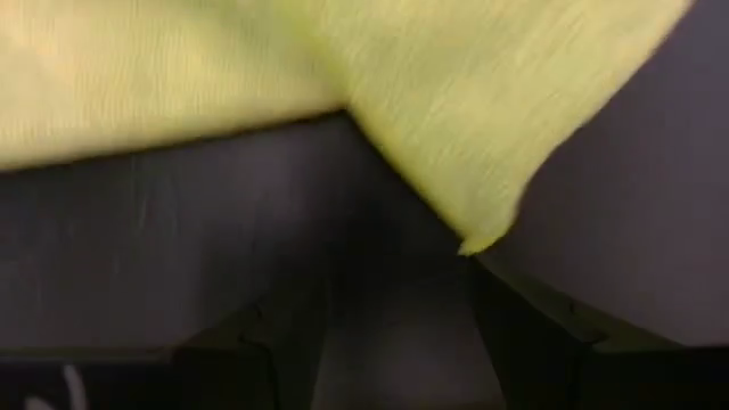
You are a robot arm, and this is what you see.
Q1. As seen by the hand camera, should the hand move up or down to line up on the green towel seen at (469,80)?
A1. In the picture, up.

Q2. How far apart sideways are the gripper tips and the green towel, and in what direction?
A2. 0.021 m to the right, more or less.

